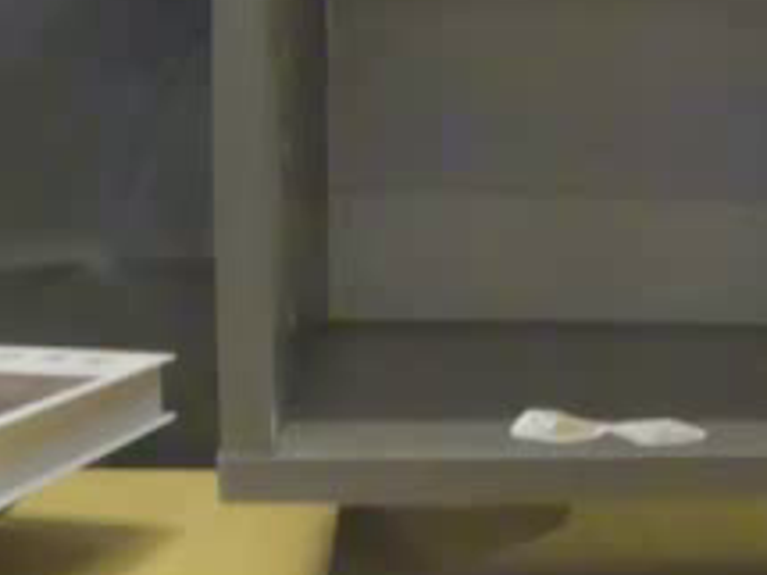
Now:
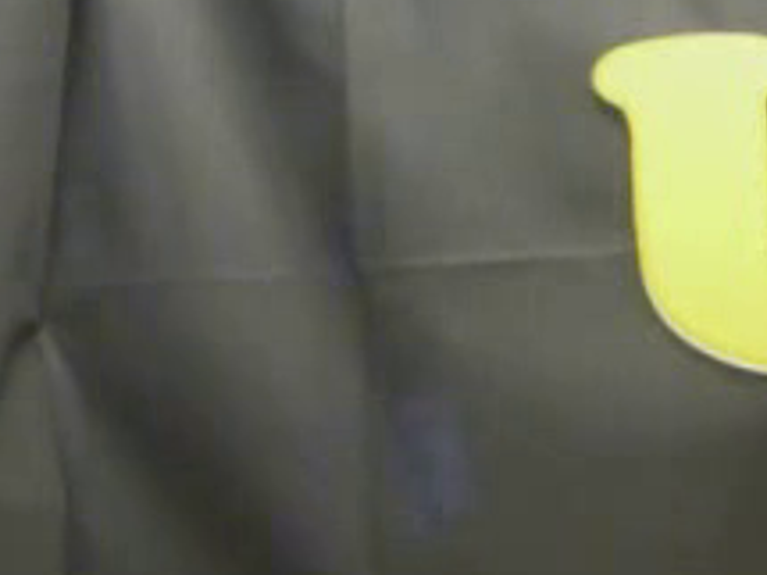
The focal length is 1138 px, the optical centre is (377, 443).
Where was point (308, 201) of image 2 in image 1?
out of view
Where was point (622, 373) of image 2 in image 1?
out of view
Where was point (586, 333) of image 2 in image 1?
out of view
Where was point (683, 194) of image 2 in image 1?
out of view
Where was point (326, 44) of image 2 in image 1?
out of view
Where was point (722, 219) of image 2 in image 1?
out of view
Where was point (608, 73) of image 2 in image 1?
out of view
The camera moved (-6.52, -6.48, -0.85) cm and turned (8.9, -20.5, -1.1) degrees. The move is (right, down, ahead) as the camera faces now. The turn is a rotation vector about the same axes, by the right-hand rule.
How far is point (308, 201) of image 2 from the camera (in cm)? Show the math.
Match in image 1: out of view, so can't triangulate
Depth by eye ≈ 27.3 cm
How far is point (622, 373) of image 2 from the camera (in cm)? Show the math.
Match in image 1: out of view, so can't triangulate
Depth by eye ≈ 25.0 cm
